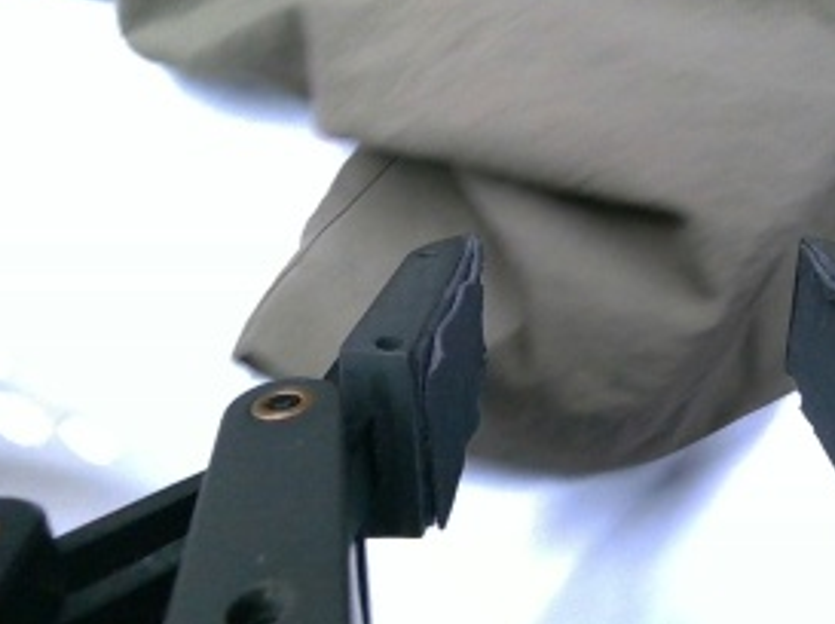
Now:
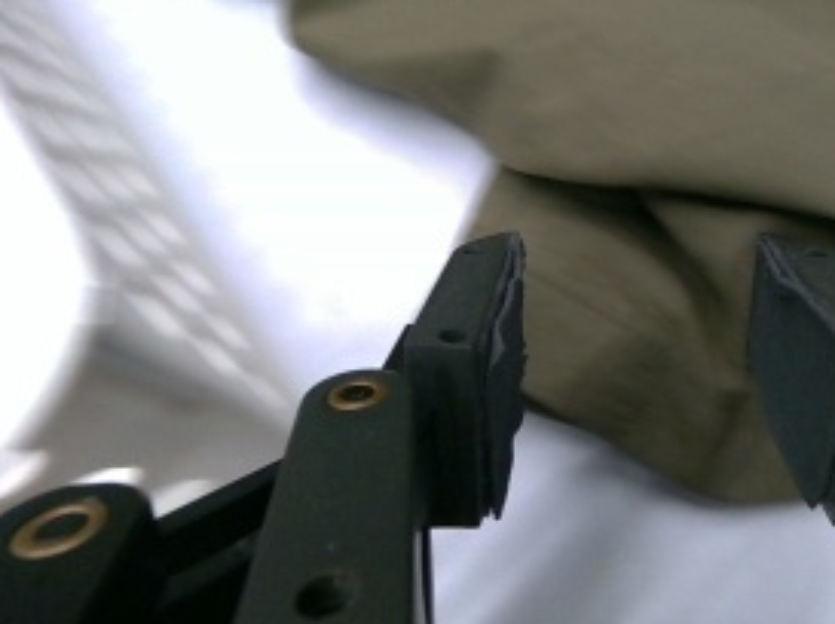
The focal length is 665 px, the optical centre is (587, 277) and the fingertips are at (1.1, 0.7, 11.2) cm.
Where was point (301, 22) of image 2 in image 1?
[137, 28]
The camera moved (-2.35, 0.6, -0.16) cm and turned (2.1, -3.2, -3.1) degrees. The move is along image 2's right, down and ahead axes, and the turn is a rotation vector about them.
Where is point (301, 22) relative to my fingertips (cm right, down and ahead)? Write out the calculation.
Same point in image 1: (137, 28)
Lens distortion: small
Without the rotation = (137, 28) rotated by (-2.1, 3.2, 3.1) degrees = (207, 42)
Parallax in x = 207 - 301 = -94 px
Pixels from centre = 207 - 587 = -380 px
Depth = (focal length * move right - pixels from centre * move ahead) / parallax = (665 * (-2.35) - (-380) * (-0.16)) / (-94) = (-1562.75 - 60.8) / (-94) = -1623.55 / (-94) = 17.3 cm
Right of the camera = (x - centre x) * depth / focal length = (301 - 587) * 17.3 / 665 = -7.4 cm
Down from the camera = (y - centre y) * depth / focal length = (22 - 277) * 17.3 / 665 = -6.6 cm
Offset = (right, down, depth) - fingertips = (-7.4, -6.6, 17.3) - (1.1, 0.7, 11.2) = (-8.5, -7.3, 6.1) cm
If I closed now, would that point be between the fingertips? no
